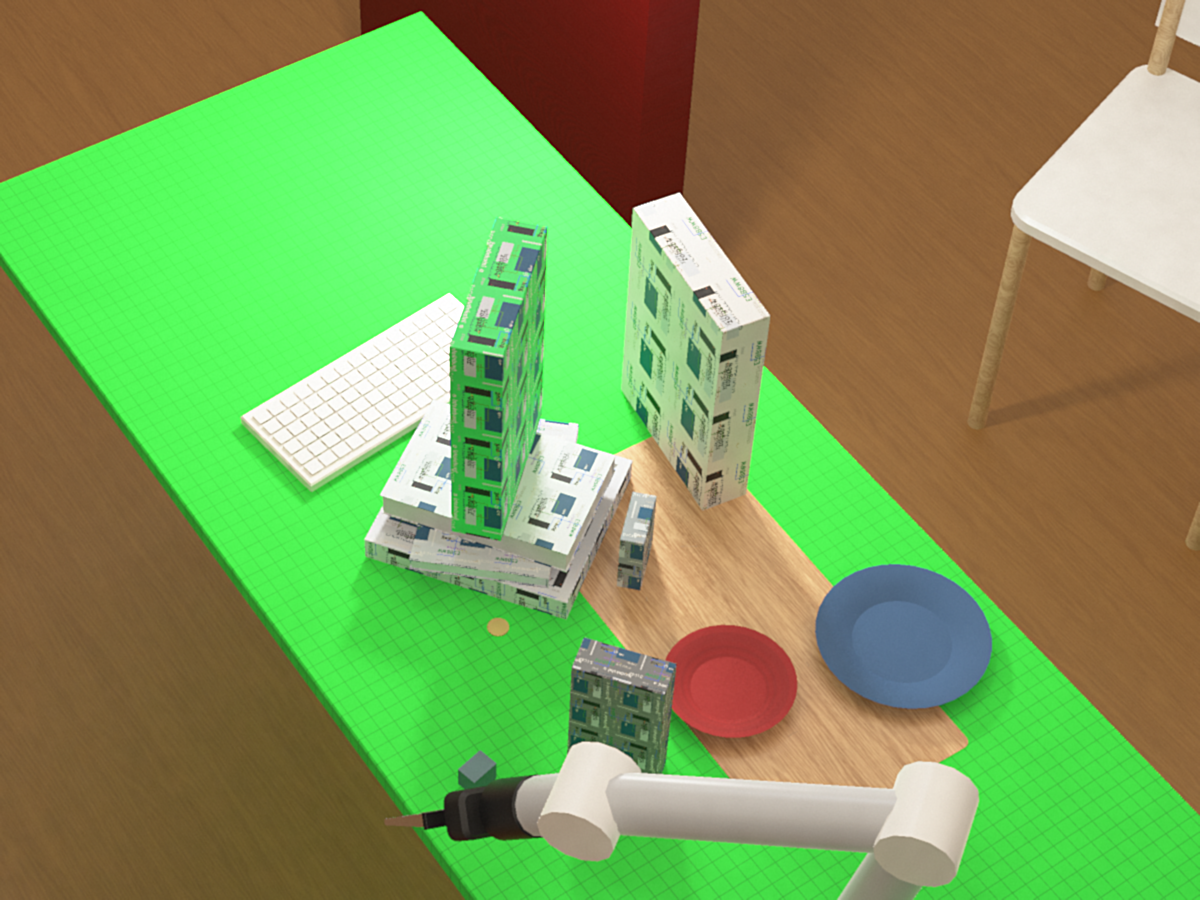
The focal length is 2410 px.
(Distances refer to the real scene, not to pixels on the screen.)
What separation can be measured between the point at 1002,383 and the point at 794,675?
1406 mm

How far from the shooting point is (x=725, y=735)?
95.99 inches

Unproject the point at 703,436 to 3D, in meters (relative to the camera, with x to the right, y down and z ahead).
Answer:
(0.111, -0.014, 2.570)

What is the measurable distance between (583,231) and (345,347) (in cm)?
34.0

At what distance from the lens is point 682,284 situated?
97.69 inches

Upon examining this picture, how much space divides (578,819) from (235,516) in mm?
758

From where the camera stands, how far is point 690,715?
8.062 feet

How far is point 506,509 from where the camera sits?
8.221 feet

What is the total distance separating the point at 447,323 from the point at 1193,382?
150.4 centimetres

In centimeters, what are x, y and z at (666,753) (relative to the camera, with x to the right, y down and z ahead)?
(6.7, 30.5, 242.0)

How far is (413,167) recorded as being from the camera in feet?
9.781

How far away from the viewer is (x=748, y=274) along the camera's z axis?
391.6cm

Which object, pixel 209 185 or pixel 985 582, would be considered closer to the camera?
pixel 209 185

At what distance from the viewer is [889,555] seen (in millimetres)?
2619

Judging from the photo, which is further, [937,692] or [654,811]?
[937,692]

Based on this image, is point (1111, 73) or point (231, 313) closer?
point (231, 313)

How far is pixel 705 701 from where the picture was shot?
2481 mm
